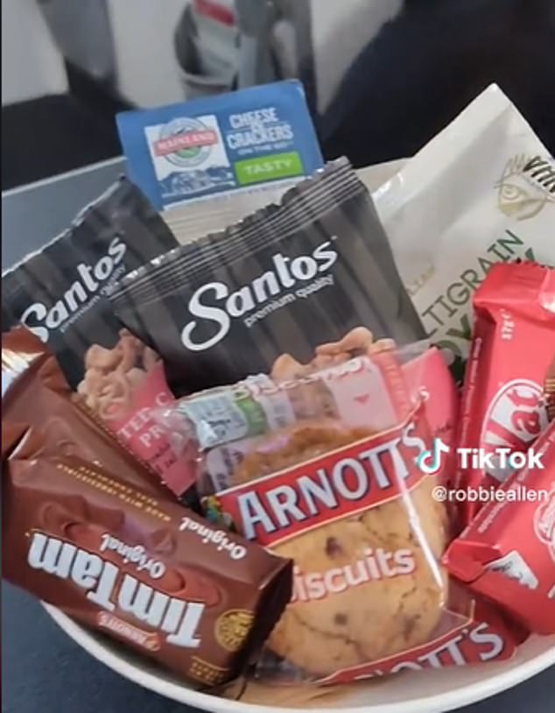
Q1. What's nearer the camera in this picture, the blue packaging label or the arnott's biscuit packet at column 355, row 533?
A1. The arnott's biscuit packet

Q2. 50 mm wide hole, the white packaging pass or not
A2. No

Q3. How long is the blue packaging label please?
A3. 83 mm

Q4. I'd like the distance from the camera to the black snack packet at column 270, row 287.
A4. 718 mm

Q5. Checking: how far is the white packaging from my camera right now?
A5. 762 mm

